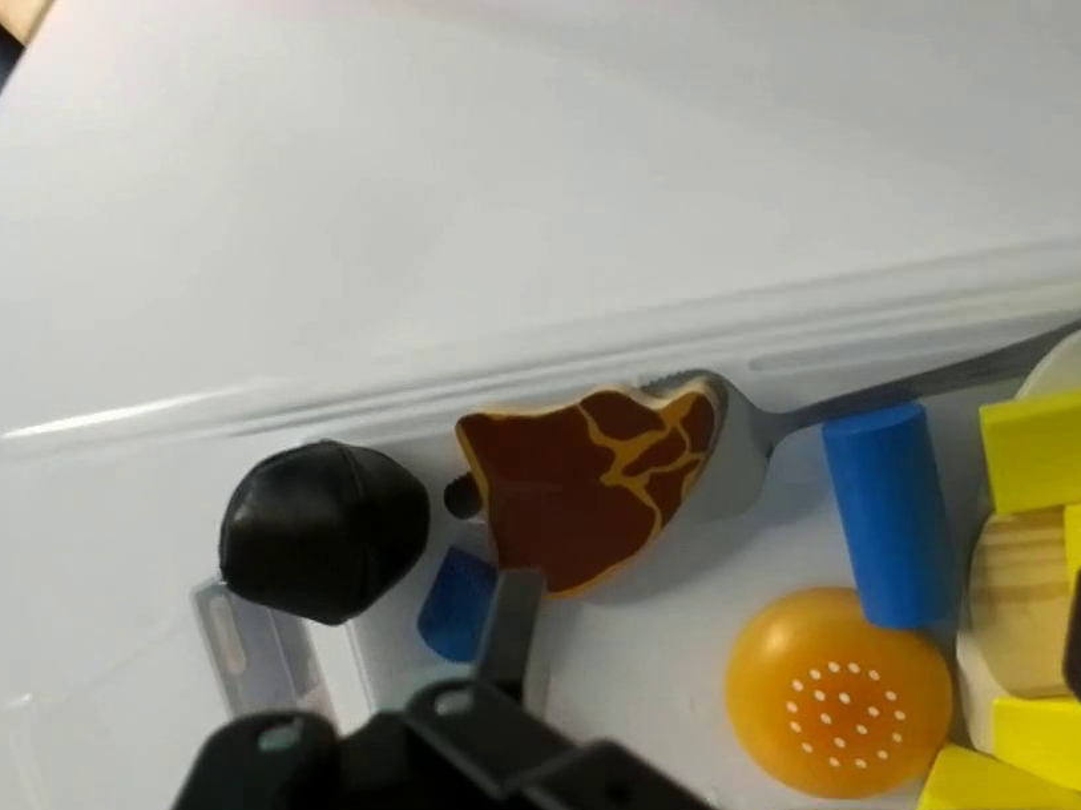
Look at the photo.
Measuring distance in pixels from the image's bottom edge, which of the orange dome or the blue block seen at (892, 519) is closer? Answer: The orange dome.
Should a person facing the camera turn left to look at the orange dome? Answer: Yes.
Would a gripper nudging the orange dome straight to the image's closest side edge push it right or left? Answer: Right.
